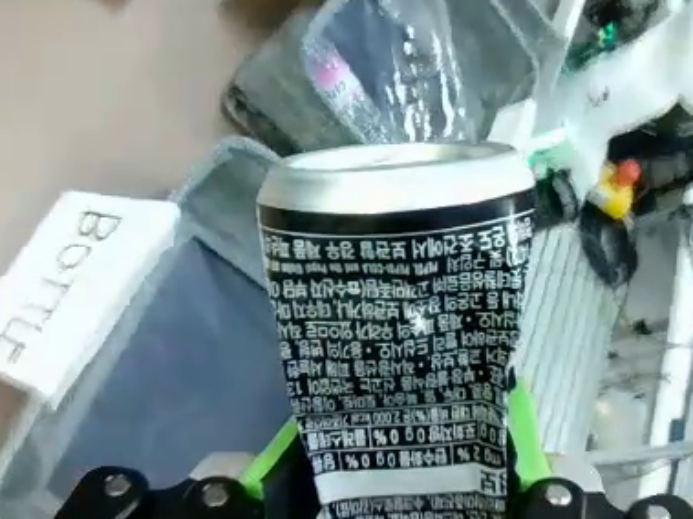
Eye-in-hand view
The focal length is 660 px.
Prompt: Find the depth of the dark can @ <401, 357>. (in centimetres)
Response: roughly 11.8 cm

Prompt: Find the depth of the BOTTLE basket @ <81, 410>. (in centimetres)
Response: roughly 38.8 cm

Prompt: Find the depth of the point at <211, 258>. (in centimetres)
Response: roughly 48.8 cm

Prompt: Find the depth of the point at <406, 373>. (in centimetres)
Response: roughly 11.9 cm

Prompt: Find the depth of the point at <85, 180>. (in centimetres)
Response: roughly 44.4 cm

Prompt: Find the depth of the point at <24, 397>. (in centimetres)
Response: roughly 37.1 cm

